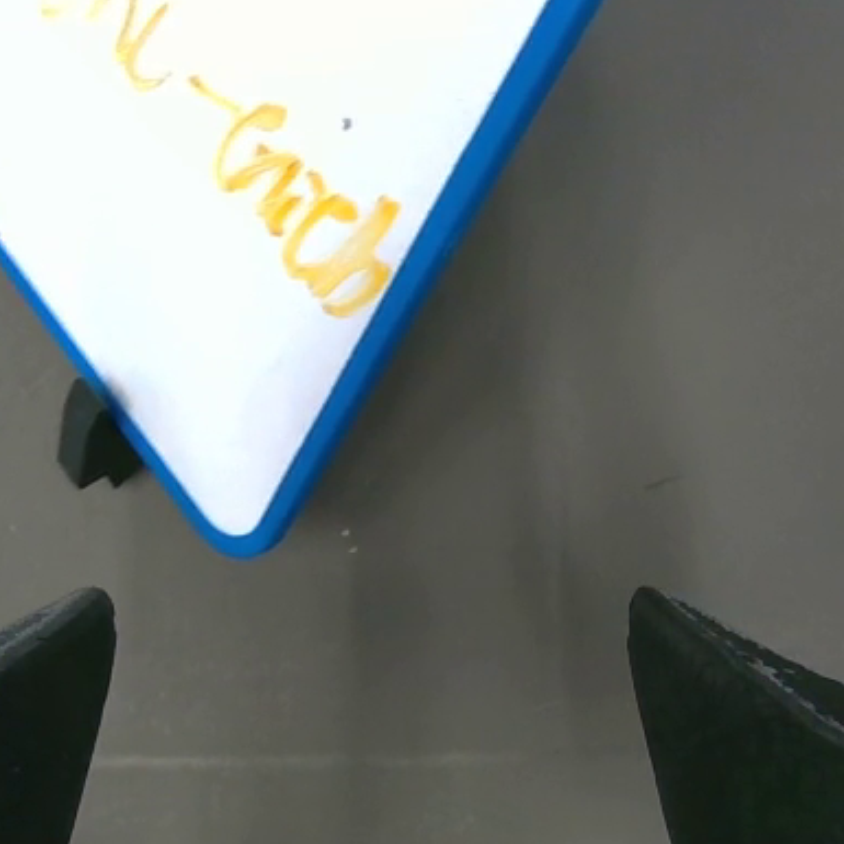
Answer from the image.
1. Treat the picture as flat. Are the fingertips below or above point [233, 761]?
above
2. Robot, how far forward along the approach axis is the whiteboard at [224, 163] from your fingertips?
8.5 cm
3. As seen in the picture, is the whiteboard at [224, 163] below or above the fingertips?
above
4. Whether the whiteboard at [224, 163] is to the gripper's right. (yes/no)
no
